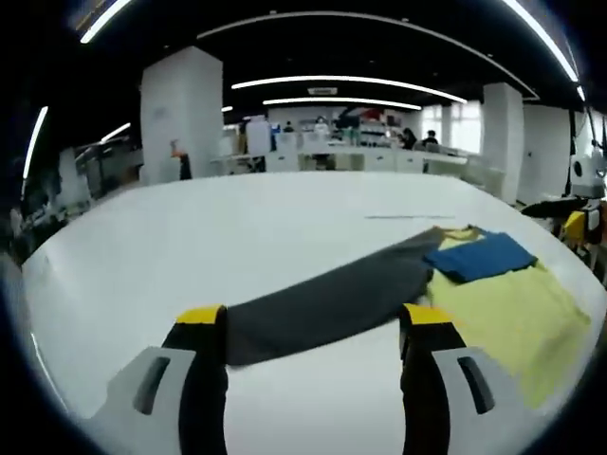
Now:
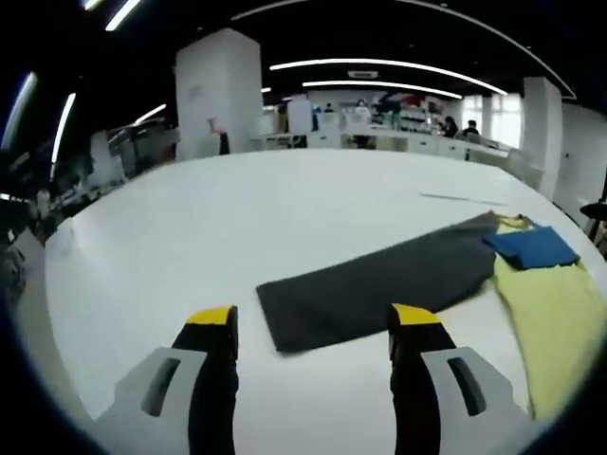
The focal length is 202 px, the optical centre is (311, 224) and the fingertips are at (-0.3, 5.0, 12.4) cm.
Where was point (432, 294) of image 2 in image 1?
[370, 311]
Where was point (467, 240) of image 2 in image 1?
[406, 259]
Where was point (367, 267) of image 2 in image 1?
[313, 289]
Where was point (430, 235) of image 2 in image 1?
[368, 257]
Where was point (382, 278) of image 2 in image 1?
[323, 299]
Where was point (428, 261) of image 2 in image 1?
[363, 282]
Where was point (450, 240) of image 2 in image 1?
[388, 261]
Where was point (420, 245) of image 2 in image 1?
[356, 267]
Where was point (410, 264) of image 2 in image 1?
[347, 287]
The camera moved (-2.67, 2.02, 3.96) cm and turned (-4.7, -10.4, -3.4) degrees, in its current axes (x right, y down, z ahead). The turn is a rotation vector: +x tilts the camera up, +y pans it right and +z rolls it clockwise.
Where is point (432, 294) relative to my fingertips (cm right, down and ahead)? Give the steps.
In image 1: (370, 311)
Lens distortion: too large to triangulate
Depth by eye ≈ 17.9 cm
Right of the camera ≈ 13.0 cm
Down from the camera ≈ 7.6 cm
Offset = (right, down, depth) - fingertips = (13.0, 7.6, 17.9) - (-0.3, 5.0, 12.4) = (13.3, 2.6, 5.5) cm
If I closed now, would that point be between the fingertips? no
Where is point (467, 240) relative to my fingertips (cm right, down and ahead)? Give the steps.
In image 1: (406, 259)
Lens distortion: too large to triangulate
Depth by eye ≈ 23.7 cm
Right of the camera ≈ 23.4 cm
Down from the camera ≈ 2.5 cm
Offset = (right, down, depth) - fingertips = (23.4, 2.5, 23.7) - (-0.3, 5.0, 12.4) = (23.7, -2.5, 11.3) cm
If I closed now, would that point be between the fingertips? no
